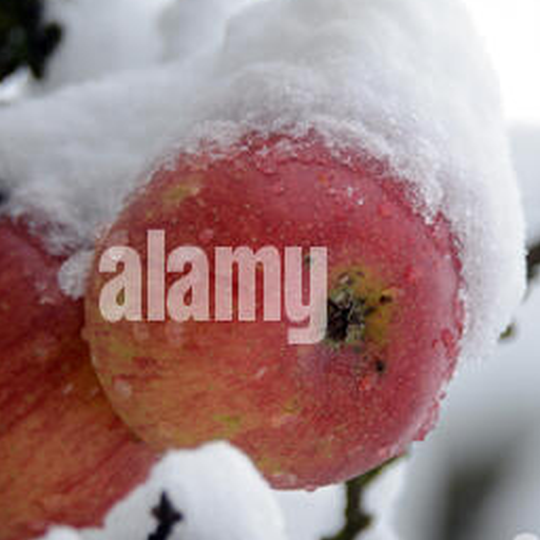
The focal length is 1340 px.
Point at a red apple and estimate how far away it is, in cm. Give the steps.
Location: (258, 359)
Edges: (89, 296), (460, 325)
Size in the image = sqrt((460 - 89)^2 + (325 - 296)^2) = 372 px
Actual size: about 7.2 cm
Depth = focal length * actual size / size in the image = 1340 * 7.2 / 372 = 25.9 cm
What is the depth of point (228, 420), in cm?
25.9
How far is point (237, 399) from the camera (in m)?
0.256
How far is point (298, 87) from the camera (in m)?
0.262
